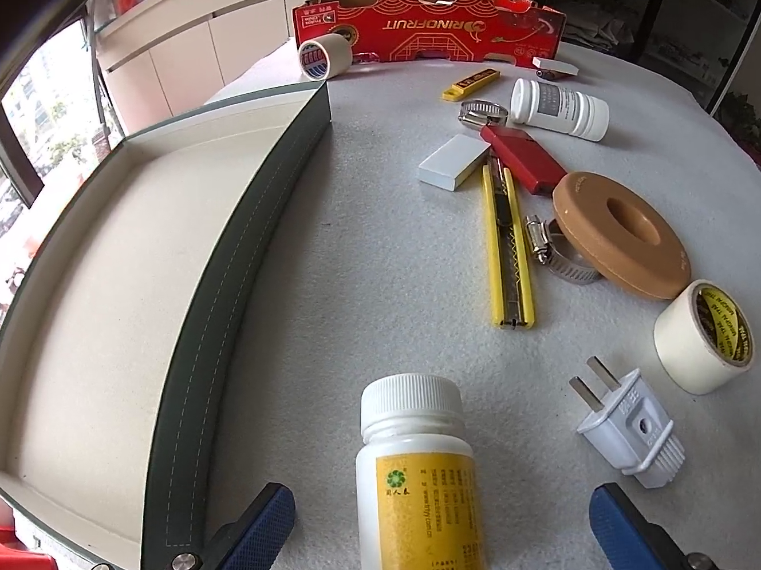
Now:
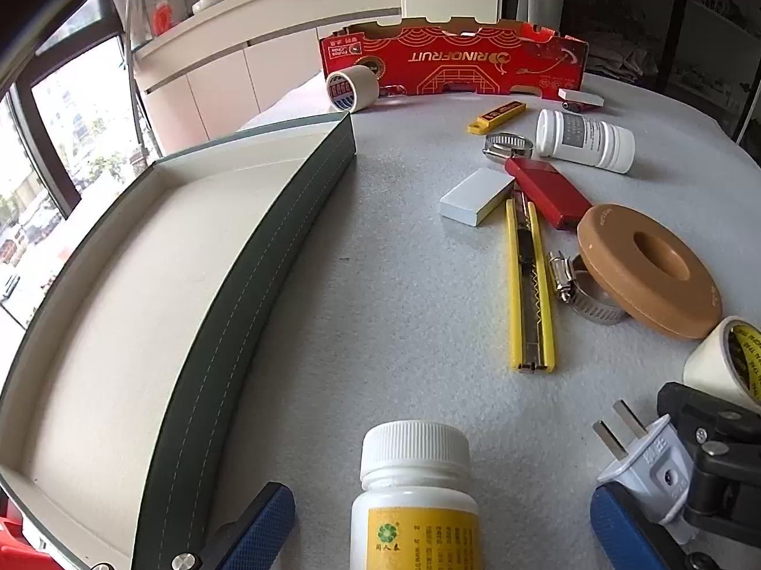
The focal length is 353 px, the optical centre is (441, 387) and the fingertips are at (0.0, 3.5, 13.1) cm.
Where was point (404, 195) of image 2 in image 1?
[381, 161]
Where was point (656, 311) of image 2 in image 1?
[628, 273]
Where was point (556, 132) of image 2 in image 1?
[532, 101]
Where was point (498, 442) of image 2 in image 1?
[484, 393]
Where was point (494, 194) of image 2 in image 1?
[471, 160]
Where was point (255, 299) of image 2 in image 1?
[241, 268]
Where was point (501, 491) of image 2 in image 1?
[489, 439]
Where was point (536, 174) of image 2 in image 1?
[511, 141]
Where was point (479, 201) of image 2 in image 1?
[457, 166]
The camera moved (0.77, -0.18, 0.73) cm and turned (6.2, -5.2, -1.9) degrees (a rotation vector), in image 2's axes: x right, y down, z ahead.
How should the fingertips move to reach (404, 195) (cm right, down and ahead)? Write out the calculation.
Match in image 1: (381, 161)
Lens distortion: too large to triangulate
Depth ≈ 18.7 cm
Right of the camera ≈ -2.2 cm
Down from the camera ≈ -11.4 cm
Offset = (right, down, depth) - fingertips = (-2.2, -11.4, 18.7) - (0.0, 3.5, 13.1) = (-2.2, -14.9, 5.6) cm
Would the fingertips close on that exact spot? no
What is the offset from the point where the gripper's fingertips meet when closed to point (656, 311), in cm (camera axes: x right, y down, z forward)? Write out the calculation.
Match in image 1: (628, 273)
Lens distortion: too large to triangulate
Depth ≈ 11.9 cm
Right of the camera ≈ 8.5 cm
Down from the camera ≈ -3.0 cm
Offset = (right, down, depth) - fingertips = (8.5, -3.0, 11.9) - (0.0, 3.5, 13.1) = (8.5, -6.5, -1.2) cm
Would the fingertips close on that exact spot? no
